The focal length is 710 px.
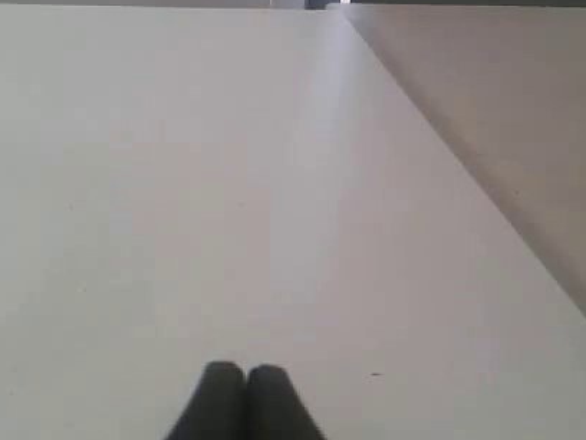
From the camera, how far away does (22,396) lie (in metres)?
0.309

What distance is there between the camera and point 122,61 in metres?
0.607

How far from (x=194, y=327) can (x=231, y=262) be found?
0.185ft

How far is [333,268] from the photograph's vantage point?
40.3cm

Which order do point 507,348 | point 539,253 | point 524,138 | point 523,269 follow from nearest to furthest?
point 507,348, point 523,269, point 539,253, point 524,138

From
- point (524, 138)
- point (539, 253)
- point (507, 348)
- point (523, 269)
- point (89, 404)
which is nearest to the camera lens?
point (89, 404)

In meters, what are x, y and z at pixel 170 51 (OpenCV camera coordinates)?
(-0.110, -0.152, 0.633)

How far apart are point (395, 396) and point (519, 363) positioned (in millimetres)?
69

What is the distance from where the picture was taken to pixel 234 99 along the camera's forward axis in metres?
0.565

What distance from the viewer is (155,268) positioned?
1.276ft

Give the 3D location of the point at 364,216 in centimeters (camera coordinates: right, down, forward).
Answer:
(4.4, -0.2, 44.9)

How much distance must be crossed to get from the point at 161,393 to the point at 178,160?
8.09 inches

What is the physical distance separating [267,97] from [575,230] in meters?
0.249

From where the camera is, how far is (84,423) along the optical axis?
29.9 centimetres

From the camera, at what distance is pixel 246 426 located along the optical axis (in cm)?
9.7

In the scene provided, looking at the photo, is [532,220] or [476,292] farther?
[532,220]

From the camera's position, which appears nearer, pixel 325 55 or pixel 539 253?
pixel 539 253

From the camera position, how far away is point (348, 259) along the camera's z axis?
0.411 m

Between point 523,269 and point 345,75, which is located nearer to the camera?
point 523,269

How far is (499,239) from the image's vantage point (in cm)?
44.2

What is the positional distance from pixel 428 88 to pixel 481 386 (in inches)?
14.91

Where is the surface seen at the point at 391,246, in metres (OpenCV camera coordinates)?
(0.058, 0.016, 0.425)

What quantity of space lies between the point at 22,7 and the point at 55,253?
397 mm
